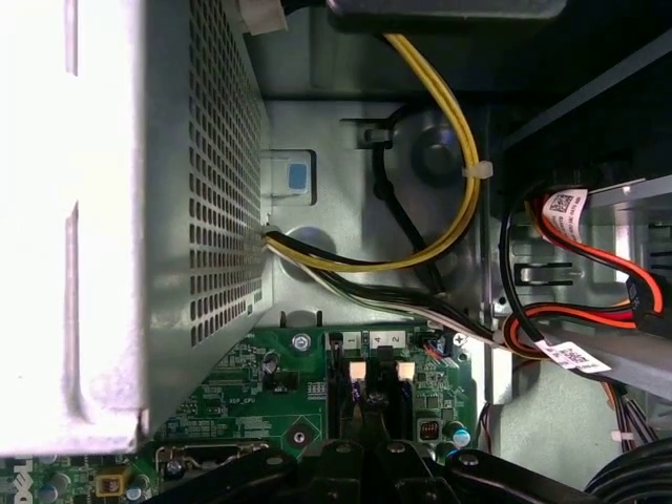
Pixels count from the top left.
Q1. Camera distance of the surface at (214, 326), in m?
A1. 0.081 m

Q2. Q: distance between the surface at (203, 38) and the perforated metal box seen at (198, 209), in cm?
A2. 3.2 cm

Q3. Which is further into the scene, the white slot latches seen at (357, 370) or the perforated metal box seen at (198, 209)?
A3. The white slot latches

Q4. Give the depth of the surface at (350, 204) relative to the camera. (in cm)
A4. 20.2 cm

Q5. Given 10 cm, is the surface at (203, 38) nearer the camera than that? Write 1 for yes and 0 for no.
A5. 1

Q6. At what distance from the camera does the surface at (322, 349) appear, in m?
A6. 0.190 m

